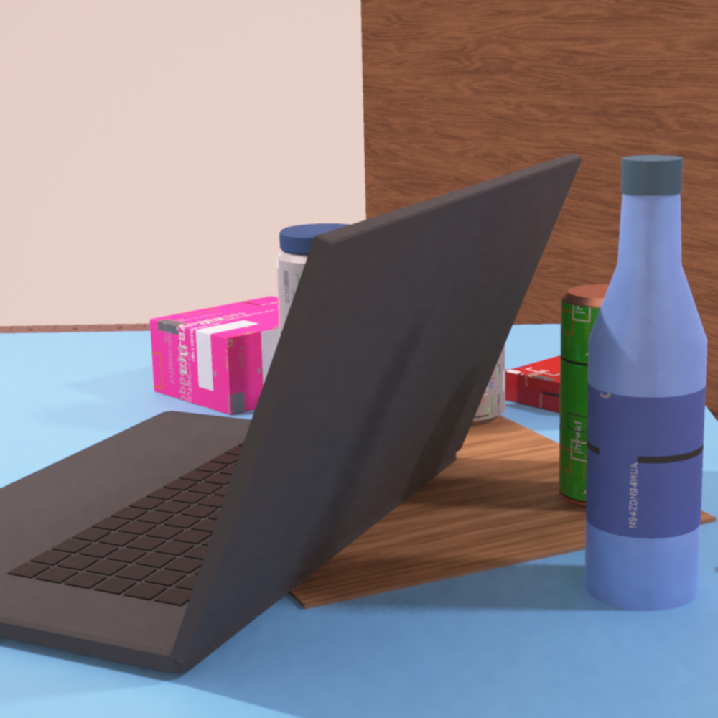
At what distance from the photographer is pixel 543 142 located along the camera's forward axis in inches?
186.12

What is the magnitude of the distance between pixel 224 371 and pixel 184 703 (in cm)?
48.0

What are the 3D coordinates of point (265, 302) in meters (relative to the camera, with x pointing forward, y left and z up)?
(1.204, 0.082, 0.050)

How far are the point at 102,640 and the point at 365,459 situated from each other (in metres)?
0.18

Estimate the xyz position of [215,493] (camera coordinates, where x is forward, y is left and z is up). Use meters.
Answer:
(0.860, 0.090, -0.084)

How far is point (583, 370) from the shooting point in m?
0.83

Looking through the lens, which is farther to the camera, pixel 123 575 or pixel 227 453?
pixel 227 453

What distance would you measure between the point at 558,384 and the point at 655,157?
39.7 cm

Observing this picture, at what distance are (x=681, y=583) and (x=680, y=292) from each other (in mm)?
153

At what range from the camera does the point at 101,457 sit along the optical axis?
943 mm

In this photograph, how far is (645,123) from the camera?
4.24 meters

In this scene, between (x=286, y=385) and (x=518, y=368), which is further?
(x=518, y=368)

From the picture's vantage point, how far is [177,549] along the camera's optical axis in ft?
2.52

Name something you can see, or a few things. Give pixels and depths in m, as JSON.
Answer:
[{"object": "laptop", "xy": [310, 447], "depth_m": 0.659}]

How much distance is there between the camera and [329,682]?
64.4cm

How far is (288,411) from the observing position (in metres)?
0.61

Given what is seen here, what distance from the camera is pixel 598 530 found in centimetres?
71.7

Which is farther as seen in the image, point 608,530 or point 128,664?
point 608,530
